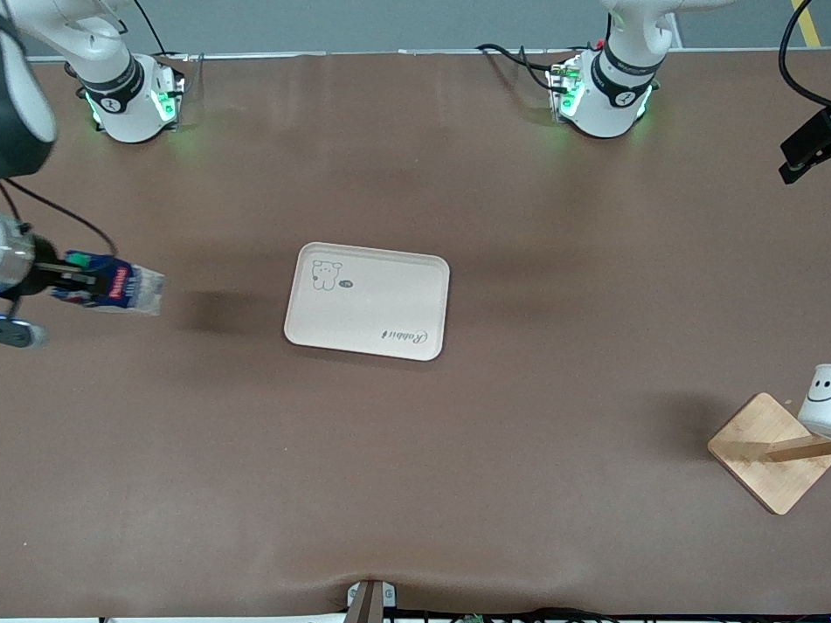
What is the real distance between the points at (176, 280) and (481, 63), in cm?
85.1
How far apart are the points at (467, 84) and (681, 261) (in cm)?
60.6
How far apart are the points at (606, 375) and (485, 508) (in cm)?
34.0
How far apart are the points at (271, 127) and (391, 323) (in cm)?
53.6
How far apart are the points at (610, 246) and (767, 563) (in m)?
0.617
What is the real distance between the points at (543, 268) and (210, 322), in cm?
67.3
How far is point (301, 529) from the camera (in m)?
0.995
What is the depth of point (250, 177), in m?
1.244
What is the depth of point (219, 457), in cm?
104.5
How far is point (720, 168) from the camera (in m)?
1.236
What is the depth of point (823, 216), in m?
1.194
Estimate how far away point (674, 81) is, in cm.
131.6
